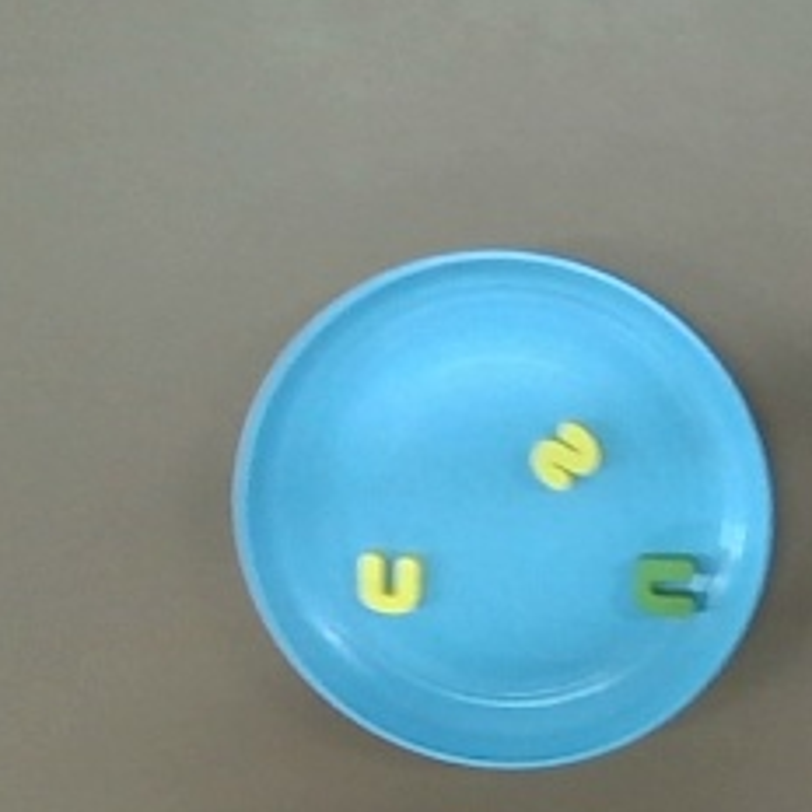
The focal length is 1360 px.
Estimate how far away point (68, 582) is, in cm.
54.0
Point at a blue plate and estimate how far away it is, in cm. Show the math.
Location: (495, 428)
Endpoints: (236, 509), (771, 509)
Apparent size = 771 - 236 = 535 px
True size ~ 19.8 cm
Distance from the camera = focal length * true size / apparent size = 1360 * 19.8 / 535 = 50.3 cm
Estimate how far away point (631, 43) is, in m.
0.471
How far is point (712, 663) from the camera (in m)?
0.514
